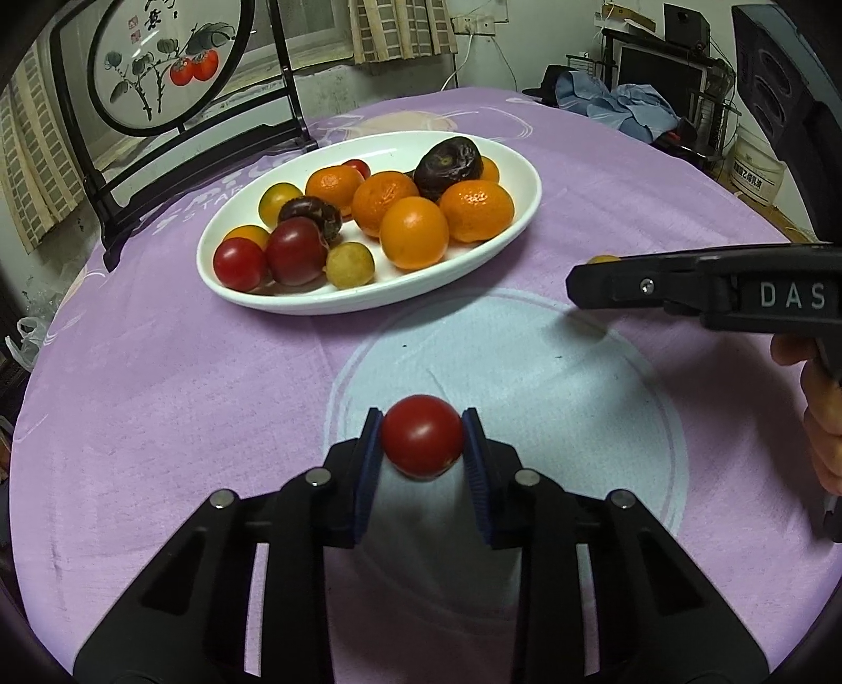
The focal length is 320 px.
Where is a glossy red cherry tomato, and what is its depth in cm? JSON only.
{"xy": [421, 435], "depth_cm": 10.1}
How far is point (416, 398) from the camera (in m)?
0.11
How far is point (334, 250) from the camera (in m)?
0.16
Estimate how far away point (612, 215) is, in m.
0.21
